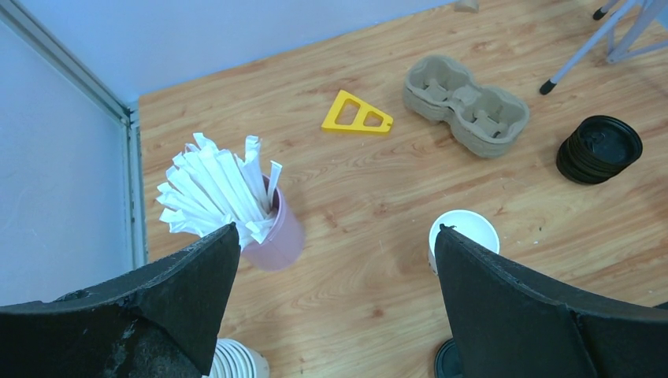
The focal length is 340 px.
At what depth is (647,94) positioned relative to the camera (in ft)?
2.084

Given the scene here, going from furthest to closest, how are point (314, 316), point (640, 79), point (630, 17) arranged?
1. point (630, 17)
2. point (640, 79)
3. point (314, 316)

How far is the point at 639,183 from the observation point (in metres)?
0.565

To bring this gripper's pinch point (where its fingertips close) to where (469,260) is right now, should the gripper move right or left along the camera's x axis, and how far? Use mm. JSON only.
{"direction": "right", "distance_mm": 43}

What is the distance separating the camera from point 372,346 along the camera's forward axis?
1.636 feet

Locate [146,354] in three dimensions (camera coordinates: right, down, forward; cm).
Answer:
(-4.4, 3.7, 7.6)

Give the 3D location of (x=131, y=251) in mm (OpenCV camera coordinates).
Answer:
(-390, 111, 631)

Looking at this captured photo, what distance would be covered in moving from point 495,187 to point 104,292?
0.602 m

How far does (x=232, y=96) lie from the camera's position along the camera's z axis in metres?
0.723

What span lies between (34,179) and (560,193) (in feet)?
2.687

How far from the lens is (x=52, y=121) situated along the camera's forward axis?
55.8 centimetres

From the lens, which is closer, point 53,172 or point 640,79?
point 53,172

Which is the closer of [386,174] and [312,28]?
[386,174]

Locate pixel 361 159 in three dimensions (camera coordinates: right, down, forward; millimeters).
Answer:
(40, -61, 631)

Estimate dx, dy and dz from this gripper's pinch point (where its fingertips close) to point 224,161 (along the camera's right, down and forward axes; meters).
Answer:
(-0.134, -0.053, 0.248)

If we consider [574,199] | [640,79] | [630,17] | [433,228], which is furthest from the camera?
[630,17]

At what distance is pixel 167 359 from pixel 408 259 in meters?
0.491

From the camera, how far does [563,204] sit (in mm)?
562

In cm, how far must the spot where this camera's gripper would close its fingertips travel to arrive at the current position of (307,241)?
43.5

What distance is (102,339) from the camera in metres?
0.062

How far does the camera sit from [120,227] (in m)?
0.640

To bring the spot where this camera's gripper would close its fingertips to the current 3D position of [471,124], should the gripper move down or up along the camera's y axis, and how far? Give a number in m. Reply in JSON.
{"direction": "up", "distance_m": 0.127}

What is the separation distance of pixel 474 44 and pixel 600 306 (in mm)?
775

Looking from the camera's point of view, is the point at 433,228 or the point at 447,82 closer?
the point at 433,228

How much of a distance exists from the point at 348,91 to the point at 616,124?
462mm

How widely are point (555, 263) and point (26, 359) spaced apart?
0.614 m

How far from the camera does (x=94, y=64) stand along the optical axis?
2.167 feet
